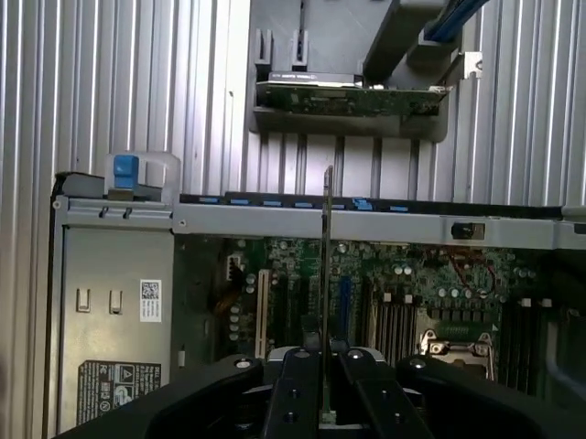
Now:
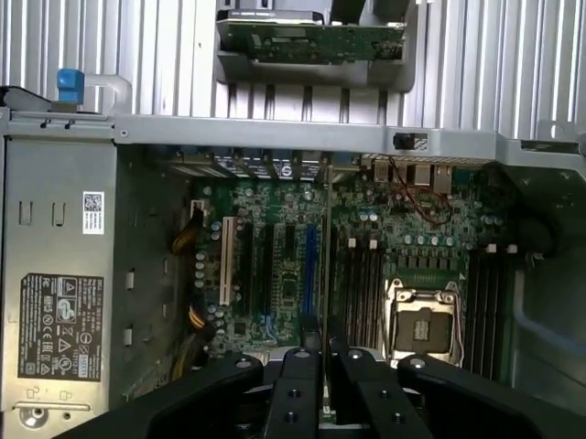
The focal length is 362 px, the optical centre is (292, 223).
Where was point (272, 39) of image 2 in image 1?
[310, 98]
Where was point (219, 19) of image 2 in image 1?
[259, 78]
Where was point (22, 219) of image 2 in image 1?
[79, 307]
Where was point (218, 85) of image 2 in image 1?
[250, 134]
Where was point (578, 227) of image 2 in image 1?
out of view
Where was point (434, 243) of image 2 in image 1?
[468, 296]
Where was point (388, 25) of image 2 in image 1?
[430, 88]
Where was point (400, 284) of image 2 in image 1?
[433, 336]
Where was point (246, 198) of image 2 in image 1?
[280, 251]
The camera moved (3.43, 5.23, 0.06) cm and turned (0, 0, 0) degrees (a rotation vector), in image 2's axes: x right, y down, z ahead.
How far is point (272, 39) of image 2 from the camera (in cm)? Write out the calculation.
In image 1: (310, 98)
Lens distortion: small
With the camera's turn undone = (310, 98) rotated by (0, 0, 0) degrees = (310, 98)
Shift in y = 98 - 39 = 59 px
Pixels from centre = 98 - 223 = -125 px
Depth = (focal length * move down - pixels from centre * move ahead) / shift = (362 * 5.23 - (-125) * 0.06) / 59 = (1893.26 - (-7.5)) / 59 = 1900.76 / 59 = 32.2 cm
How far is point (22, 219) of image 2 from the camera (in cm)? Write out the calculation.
In image 1: (79, 307)
Lens distortion: small
With the camera's turn undone = (79, 307) rotated by (0, 0, 0) degrees = (79, 307)
Shift in y = 307 - 219 = 88 px
Pixels from centre = 307 - 223 = 84 px
Depth = (focal length * move down - pixels from centre * move ahead) / shift = (362 * 5.23 - 84 * 0.06) / 88 = (1893.26 - 5.04) / 88 = 1888.22 / 88 = 21.5 cm
